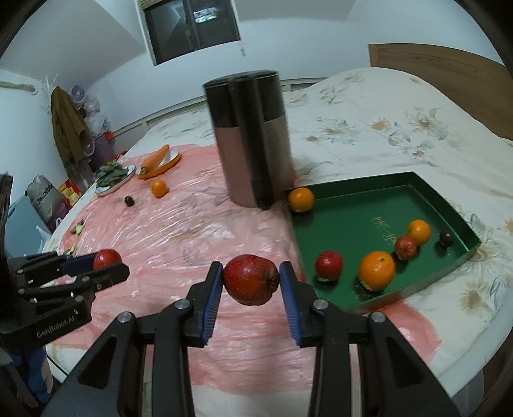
Query: To narrow the gap between the kettle @ (246,107) and the smaller red fruit @ (407,249) by nudging only the smaller red fruit @ (407,249), which side of the smaller red fruit @ (407,249) do you touch, left or right, in the camera's view?
Result: right
Query: If the kettle @ (246,107) and the carrot @ (150,164) were towed in a line straight toward the camera, would the kettle @ (246,107) be in front?
Result: yes
Query: If the carrot @ (150,164) were knocked directly away from the red apple @ (252,278), would it slide toward the right or left edge of the picture?
Result: left
Query: Cutting away the image from the bottom up, is the smaller red fruit @ (407,249) gone before the kettle @ (246,107)?
Result: yes
Query: Claim one: the kettle @ (246,107) is longer than the red apple @ (252,278). Claim two: the kettle @ (246,107) is shorter than the red apple @ (252,278). Which one can be accepted, claim two or claim one?
Result: claim one
Query: Which side of the frame, left or right, holds the green tray @ (355,217)?
Result: right
